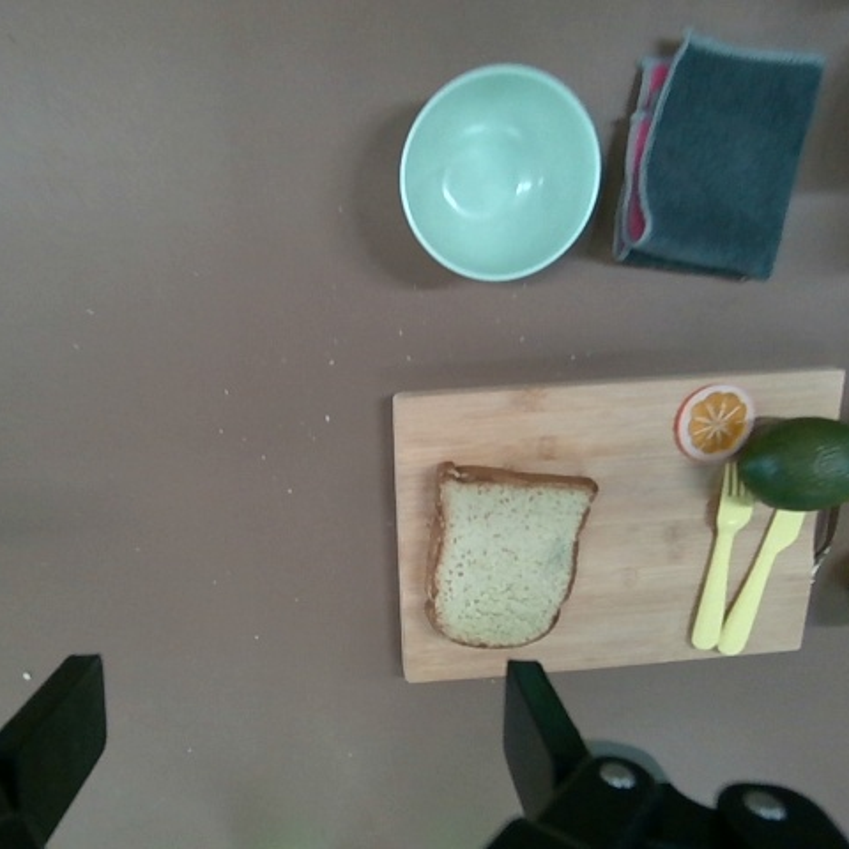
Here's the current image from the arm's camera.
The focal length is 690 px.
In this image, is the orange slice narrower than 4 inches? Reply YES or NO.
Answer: YES
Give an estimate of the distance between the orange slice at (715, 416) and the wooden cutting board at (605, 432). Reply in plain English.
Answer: As the crow flies, the orange slice at (715, 416) to the wooden cutting board at (605, 432) is 3.1 inches.
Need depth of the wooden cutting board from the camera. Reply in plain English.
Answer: From where the picture was taken, the wooden cutting board is about 19.6 inches away.
